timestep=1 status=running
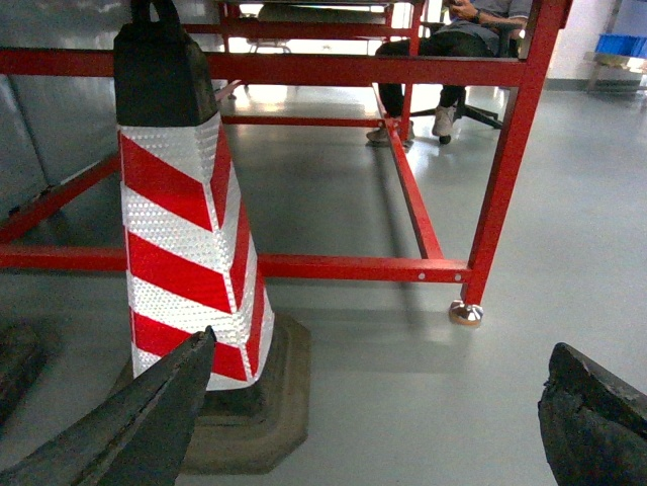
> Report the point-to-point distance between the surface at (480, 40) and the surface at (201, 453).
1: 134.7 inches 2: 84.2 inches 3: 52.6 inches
2: 84.2 inches
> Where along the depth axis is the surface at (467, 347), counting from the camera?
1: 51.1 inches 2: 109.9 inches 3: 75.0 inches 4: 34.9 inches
4: 34.9 inches
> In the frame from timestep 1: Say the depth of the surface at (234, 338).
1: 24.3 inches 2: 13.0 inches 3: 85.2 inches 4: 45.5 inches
1: 24.3 inches
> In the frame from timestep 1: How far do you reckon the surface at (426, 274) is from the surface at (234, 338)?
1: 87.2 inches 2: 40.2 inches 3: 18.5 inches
3: 18.5 inches
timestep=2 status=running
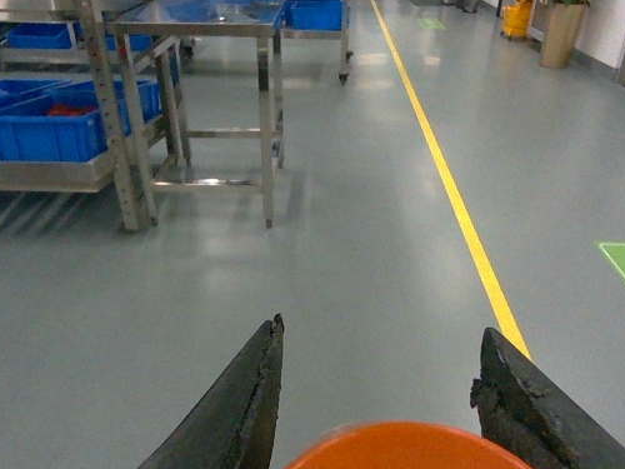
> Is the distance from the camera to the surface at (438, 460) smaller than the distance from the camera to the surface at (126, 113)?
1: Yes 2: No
1: Yes
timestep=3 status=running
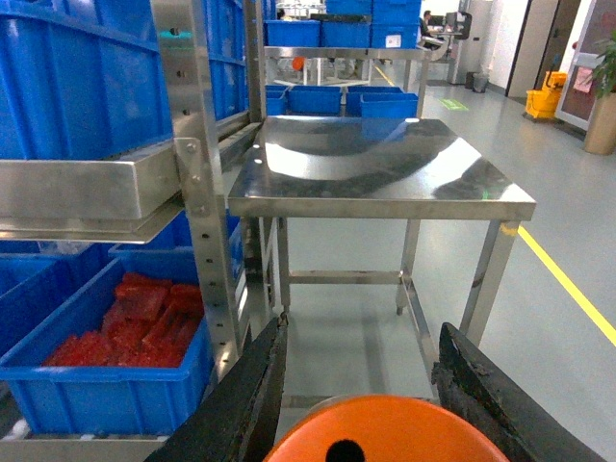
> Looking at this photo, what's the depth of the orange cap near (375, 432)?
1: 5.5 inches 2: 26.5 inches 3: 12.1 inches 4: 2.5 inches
4: 2.5 inches
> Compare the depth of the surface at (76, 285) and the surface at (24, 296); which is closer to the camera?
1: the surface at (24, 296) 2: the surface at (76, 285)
1: the surface at (24, 296)
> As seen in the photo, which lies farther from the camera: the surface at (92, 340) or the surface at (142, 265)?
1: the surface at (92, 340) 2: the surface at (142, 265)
2: the surface at (142, 265)
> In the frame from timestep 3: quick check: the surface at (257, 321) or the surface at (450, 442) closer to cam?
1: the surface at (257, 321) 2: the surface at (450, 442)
2: the surface at (450, 442)
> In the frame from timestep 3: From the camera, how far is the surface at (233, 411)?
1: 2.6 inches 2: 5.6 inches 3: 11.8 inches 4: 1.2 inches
1: 2.6 inches
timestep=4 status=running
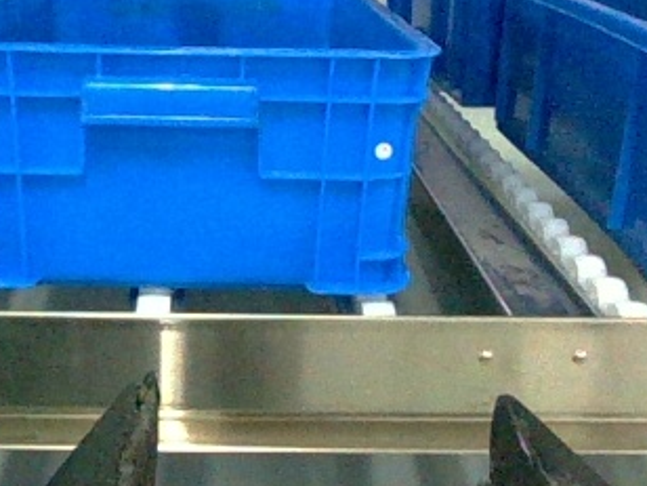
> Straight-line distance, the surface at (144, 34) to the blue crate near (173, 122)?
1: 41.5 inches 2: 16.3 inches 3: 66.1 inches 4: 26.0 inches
2: 16.3 inches
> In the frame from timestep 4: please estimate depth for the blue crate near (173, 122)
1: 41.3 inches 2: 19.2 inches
2: 19.2 inches
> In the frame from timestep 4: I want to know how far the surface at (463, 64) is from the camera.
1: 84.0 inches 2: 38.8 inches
2: 38.8 inches
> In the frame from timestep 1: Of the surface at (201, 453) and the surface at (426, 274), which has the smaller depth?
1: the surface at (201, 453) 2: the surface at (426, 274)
1: the surface at (201, 453)
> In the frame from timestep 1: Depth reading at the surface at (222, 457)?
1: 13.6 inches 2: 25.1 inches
2: 25.1 inches
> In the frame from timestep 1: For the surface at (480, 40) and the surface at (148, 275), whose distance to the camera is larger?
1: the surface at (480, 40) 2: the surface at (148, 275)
1: the surface at (480, 40)
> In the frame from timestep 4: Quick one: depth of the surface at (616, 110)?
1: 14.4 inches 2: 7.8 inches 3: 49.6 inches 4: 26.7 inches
4: 26.7 inches
